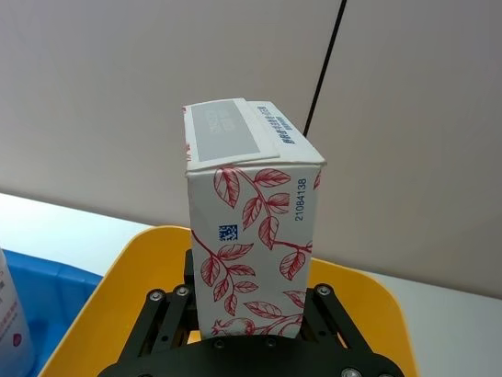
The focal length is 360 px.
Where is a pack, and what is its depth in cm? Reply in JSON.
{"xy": [248, 235], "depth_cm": 10.5}
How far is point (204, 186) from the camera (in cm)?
9.7
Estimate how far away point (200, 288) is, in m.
0.115
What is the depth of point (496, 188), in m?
0.348
